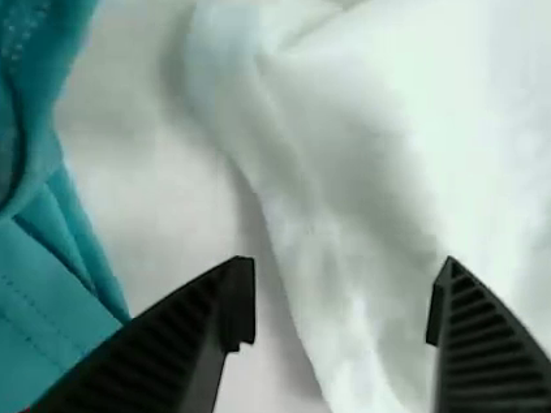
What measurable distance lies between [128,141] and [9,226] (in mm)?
34

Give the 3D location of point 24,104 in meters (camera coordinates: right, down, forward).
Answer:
(-0.048, -0.019, 0.112)

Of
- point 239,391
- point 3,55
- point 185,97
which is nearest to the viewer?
point 3,55

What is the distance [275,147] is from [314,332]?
5.8 centimetres

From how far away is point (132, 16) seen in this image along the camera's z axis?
0.415 feet

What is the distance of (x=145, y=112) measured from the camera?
0.458 ft

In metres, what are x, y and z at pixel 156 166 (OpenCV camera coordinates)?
(-0.030, -0.010, 0.149)

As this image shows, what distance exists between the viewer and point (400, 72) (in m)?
0.134

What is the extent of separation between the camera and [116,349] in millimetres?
99

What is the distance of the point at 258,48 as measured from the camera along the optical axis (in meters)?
0.129

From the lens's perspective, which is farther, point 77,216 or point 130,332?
point 77,216

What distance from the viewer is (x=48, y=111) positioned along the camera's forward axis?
4.43 inches

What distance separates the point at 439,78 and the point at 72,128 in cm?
8.8

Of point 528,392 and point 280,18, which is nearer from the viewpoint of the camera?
point 528,392

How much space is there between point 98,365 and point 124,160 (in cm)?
6.4

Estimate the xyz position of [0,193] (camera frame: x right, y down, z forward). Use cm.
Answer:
(-5.7, -0.3, 12.3)

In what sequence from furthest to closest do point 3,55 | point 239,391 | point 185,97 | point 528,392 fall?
1. point 239,391
2. point 185,97
3. point 3,55
4. point 528,392

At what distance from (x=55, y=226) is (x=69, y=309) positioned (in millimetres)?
22

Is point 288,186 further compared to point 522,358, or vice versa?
point 288,186

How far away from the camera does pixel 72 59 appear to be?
11.0 centimetres

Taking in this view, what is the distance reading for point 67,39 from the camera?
4.26 inches

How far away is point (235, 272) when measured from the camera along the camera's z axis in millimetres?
122
